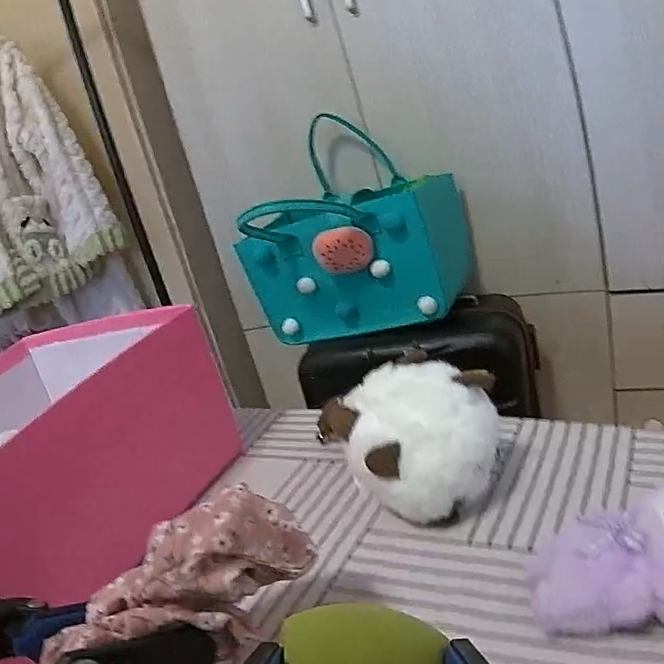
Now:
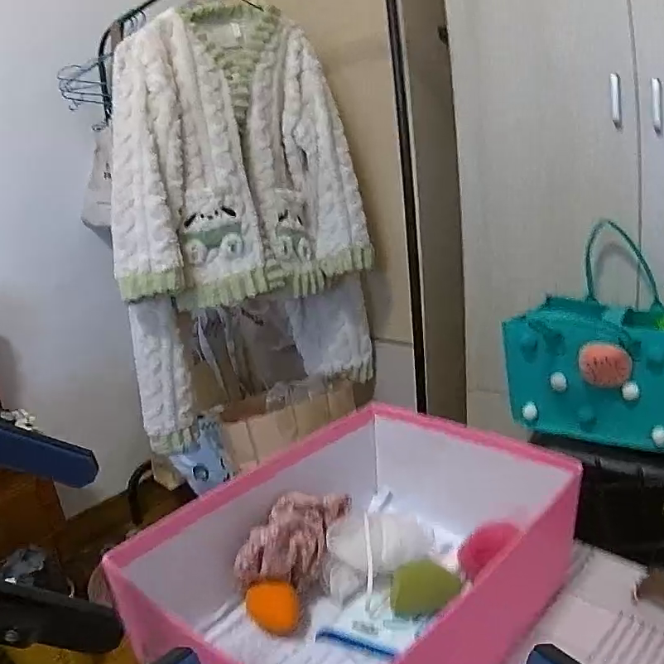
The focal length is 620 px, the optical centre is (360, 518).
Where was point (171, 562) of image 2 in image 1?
out of view
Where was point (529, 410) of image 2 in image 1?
[289, 325]
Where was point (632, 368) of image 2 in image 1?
[373, 243]
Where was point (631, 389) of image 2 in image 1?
[380, 266]
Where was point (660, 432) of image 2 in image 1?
[426, 300]
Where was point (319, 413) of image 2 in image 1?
hidden
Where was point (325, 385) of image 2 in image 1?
hidden
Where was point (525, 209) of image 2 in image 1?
[245, 134]
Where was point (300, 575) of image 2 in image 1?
out of view
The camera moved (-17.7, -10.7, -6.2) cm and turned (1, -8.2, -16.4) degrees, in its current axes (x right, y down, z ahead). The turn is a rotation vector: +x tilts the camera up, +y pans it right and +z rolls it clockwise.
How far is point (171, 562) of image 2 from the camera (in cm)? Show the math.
Match in image 1: out of view, so can't triangulate
Estimated depth ≈ 42.4 cm
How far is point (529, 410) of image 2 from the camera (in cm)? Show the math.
Match in image 1: (289, 325)
Lens distortion: too large to triangulate
Estimated depth ≈ 101.7 cm
